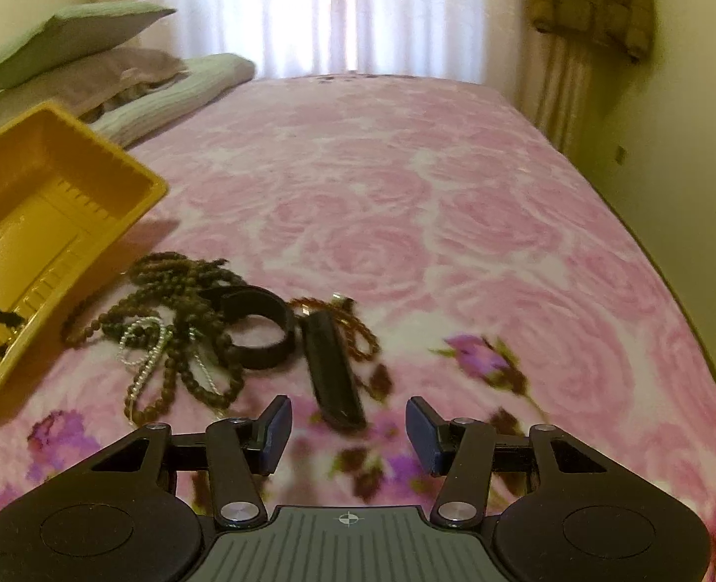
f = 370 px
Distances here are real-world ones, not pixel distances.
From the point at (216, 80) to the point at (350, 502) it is 115 cm.
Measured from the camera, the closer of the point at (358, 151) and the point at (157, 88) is the point at (358, 151).
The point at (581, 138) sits 168 cm from the camera.
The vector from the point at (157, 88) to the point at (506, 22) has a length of 161 cm.
